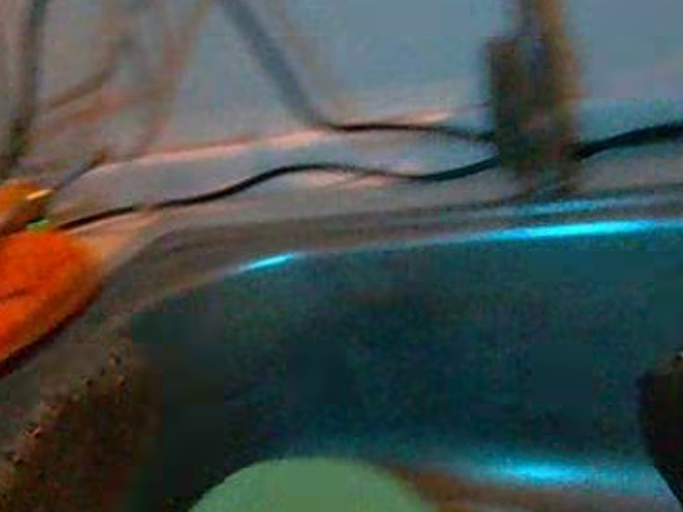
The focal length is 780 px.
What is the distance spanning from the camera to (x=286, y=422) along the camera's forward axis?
1.579 ft

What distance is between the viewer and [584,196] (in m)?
0.415

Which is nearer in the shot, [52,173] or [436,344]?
[436,344]

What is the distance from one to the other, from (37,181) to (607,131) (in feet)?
1.388

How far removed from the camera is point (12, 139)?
599mm

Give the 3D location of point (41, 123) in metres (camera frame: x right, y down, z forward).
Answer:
(-0.224, -0.098, 0.585)

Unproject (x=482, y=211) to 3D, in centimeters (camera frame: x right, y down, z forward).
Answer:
(7.8, -2.4, 43.0)

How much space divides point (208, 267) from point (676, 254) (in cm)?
26.2

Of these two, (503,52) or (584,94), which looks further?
(584,94)

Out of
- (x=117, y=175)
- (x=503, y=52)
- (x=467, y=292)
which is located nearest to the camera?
(x=503, y=52)

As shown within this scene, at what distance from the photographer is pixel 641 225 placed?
38.4cm

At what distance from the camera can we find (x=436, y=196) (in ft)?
1.524

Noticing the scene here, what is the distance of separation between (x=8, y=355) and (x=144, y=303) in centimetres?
7.9

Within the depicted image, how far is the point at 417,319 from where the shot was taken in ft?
1.469

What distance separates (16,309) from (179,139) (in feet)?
0.580

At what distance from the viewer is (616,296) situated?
39.9 cm

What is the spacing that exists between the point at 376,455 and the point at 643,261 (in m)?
0.202

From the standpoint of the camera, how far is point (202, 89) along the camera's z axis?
537mm

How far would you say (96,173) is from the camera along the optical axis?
60.3cm

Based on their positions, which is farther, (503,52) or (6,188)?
(6,188)

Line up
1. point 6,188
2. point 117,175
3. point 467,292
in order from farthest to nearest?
point 117,175 → point 6,188 → point 467,292

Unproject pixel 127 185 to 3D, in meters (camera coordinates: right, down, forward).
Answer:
(-0.162, -0.053, 0.592)

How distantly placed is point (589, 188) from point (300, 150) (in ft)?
0.659
